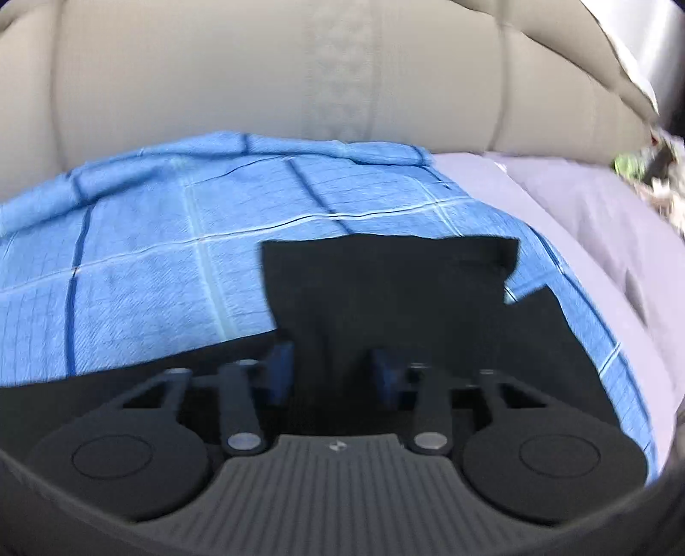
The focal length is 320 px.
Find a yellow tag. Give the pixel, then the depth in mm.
I don't see the yellow tag anywhere in the frame.
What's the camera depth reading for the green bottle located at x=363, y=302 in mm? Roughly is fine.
I can't spot any green bottle.
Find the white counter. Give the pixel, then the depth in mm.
I can't find the white counter in this picture.
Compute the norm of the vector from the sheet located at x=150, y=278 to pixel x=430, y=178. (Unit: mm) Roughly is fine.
Approximately 286 millimeters
